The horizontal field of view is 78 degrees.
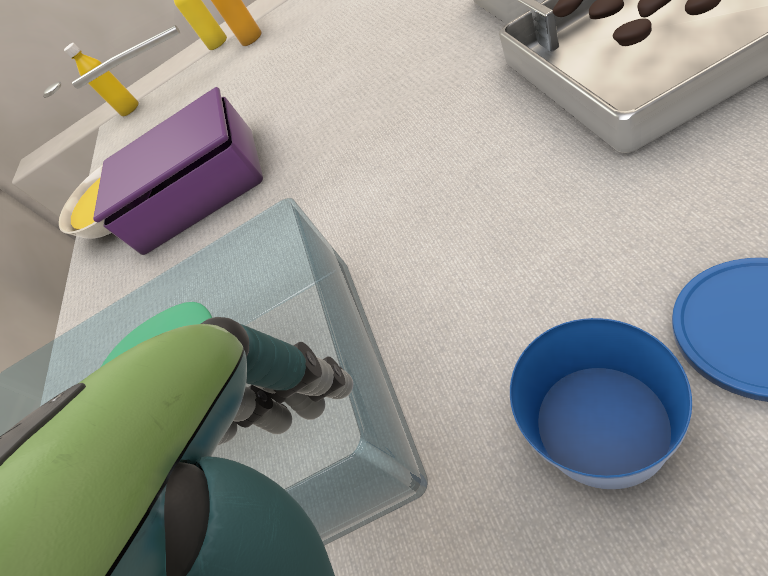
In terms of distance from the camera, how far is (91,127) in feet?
5.047

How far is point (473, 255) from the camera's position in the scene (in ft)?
1.485

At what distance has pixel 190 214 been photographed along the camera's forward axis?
0.681 metres

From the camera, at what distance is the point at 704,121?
1.402 ft

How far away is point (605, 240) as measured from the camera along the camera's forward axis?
15.87 inches

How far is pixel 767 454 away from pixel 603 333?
0.366 ft

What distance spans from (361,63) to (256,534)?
780mm

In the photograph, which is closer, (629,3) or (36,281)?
(629,3)

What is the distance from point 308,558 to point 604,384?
0.296 m

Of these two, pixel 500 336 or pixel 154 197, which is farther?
pixel 154 197

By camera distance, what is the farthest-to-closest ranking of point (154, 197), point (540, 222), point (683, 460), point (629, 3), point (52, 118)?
1. point (52, 118)
2. point (154, 197)
3. point (629, 3)
4. point (540, 222)
5. point (683, 460)

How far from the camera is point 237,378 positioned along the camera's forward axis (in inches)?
4.68

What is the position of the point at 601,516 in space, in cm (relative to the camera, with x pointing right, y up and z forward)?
(13.6, -14.3, 29.8)

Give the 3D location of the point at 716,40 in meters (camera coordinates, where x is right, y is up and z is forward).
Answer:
(0.326, 0.243, 0.467)

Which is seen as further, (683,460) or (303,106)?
(303,106)

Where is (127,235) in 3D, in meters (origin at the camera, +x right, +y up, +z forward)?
(-0.363, 0.074, 0.674)

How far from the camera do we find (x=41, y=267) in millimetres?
2051

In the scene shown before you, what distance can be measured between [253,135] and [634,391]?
26.42 inches

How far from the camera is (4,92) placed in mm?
1830

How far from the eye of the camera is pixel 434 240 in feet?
1.588

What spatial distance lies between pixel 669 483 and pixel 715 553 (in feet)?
0.131

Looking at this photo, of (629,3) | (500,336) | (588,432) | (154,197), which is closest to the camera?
(588,432)

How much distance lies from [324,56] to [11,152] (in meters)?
1.860
